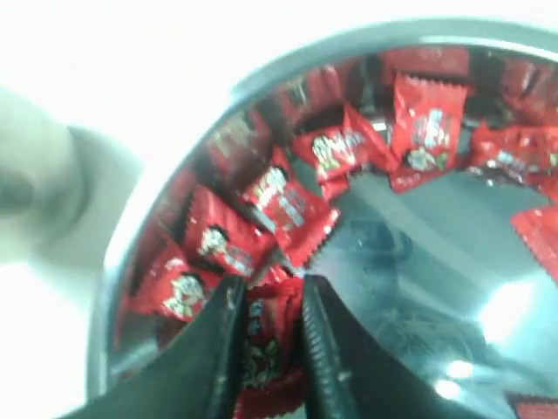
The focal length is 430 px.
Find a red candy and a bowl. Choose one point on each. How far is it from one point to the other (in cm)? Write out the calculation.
Red candy: pixel (220, 237), depth ≈ 16.4 cm
Bowl: pixel (429, 264), depth ≈ 16.8 cm
Gap in the image plane ≈ 8.2 cm
Depth gap = 16.8 - 16.4 = 0.4 cm
Total distance = √(gap in the image plane² + depth gap²) = √(8.2² + 0.4²) = 8.2 cm
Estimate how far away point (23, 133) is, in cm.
16.1
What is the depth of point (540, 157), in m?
0.15
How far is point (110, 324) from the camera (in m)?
0.15
